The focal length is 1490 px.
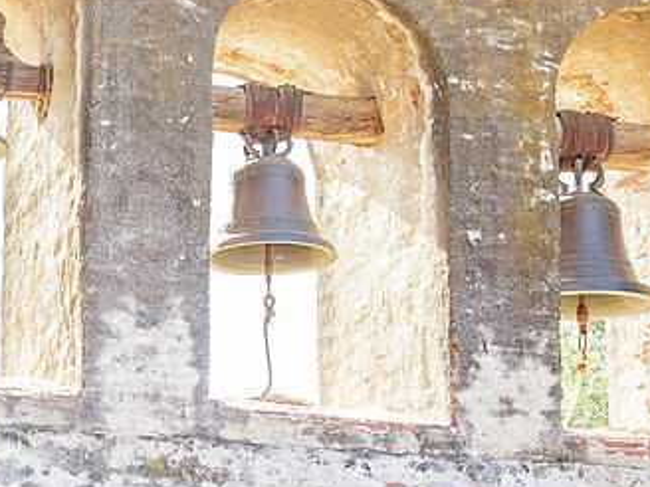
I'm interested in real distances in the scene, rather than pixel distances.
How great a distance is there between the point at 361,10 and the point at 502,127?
3.29 ft

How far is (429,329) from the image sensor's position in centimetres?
799

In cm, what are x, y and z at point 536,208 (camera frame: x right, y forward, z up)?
(111, 819, 18)

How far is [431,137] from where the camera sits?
8234 mm

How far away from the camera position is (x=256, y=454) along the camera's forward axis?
7139 millimetres

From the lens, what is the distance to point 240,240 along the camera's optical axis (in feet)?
25.3

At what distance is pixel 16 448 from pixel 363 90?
327 centimetres

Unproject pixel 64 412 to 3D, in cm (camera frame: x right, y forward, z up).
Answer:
(-121, 680, -78)

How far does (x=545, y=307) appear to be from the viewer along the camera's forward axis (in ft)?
26.3

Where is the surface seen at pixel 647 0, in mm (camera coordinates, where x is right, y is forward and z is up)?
(1792, 8808, 1357)

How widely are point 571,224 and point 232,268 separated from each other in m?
1.95

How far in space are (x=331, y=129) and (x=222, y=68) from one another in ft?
3.72

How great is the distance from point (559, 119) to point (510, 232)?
1.11 meters

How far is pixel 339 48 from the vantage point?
876 centimetres

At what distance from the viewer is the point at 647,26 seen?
916 cm

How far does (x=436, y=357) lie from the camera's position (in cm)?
785

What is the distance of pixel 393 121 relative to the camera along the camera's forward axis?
28.2 feet

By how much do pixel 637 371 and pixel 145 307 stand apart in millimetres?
3898
